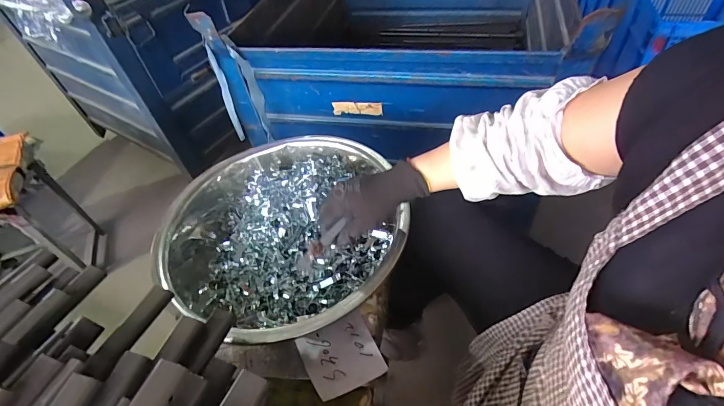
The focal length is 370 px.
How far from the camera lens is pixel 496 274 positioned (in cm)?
57.4

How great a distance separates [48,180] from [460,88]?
150.5cm

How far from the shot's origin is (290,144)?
70.2cm

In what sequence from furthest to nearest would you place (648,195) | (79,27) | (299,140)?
(79,27), (299,140), (648,195)

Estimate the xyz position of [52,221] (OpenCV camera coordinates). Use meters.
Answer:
(-1.153, 0.068, 1.424)

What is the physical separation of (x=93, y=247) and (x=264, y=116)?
107.5 centimetres

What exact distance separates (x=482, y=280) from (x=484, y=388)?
0.549 feet

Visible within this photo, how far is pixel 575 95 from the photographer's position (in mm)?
378

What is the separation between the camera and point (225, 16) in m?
1.43

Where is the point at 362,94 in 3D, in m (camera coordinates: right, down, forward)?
(0.003, -0.261, 0.899)

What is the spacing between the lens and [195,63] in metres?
1.38

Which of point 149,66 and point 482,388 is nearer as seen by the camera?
point 482,388

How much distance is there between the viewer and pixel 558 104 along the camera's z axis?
1.274 feet

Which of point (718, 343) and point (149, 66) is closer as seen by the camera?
point (718, 343)

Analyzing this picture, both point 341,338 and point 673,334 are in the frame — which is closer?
point 673,334

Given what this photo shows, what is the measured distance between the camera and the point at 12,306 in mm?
447

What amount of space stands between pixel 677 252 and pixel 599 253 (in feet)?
0.17

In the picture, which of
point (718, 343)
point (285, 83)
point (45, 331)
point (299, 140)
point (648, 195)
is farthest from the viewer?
point (285, 83)

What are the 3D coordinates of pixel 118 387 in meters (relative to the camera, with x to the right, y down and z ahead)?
(-0.228, 0.173, 0.354)

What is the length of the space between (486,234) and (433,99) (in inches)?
16.25

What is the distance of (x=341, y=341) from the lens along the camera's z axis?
536mm

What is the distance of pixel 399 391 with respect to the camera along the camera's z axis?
3.295ft

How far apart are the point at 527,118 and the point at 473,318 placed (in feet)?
1.10
